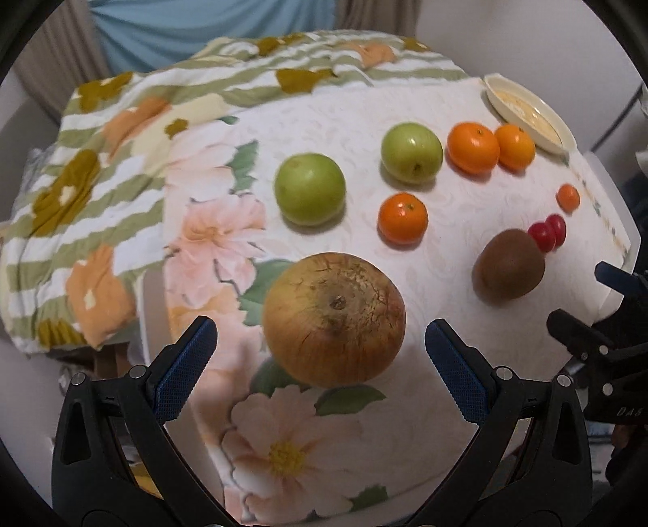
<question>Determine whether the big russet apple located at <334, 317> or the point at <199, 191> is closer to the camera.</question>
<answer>the big russet apple located at <334, 317></answer>
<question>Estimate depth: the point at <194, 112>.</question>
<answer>0.514 metres</answer>
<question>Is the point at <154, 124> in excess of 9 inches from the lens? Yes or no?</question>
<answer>yes</answer>
